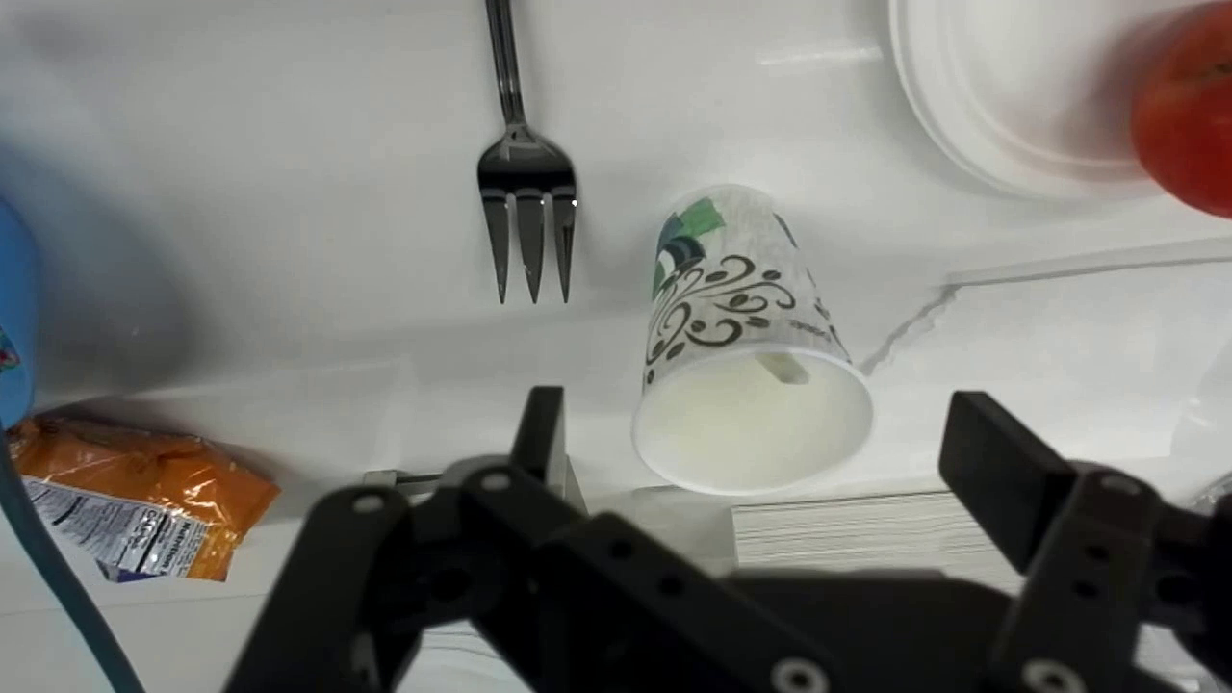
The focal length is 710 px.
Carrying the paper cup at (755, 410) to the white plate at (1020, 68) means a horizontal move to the right in the frame.
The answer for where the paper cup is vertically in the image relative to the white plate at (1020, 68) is down.
